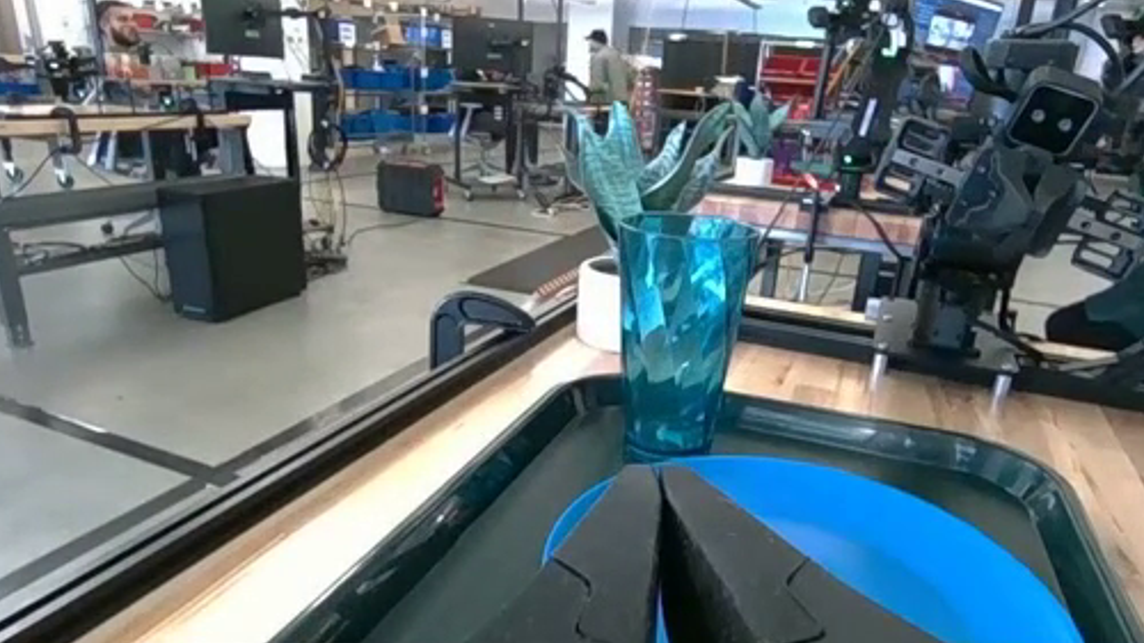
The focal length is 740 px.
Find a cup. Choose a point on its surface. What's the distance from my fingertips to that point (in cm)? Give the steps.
Where the fingertips would meet: at (664, 503), depth ~ 11.0 cm
Cup: at (685, 252), depth ~ 46.2 cm
Ahead = object depth - fingertip depth = 46.2 - 11.0 = 35.2 cm
Right of the fingertips ~ 4.5 cm
Down from the fingertips ~ -9.4 cm
Straight-line distance = sqrt(ahead**2 + right**2 + down**2) = sqrt(35.2**2 + 4.5**2 + (-9.4)**2) = 36.7 cm
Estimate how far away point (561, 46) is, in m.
5.18
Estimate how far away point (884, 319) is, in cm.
77.1
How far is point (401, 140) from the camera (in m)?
5.58
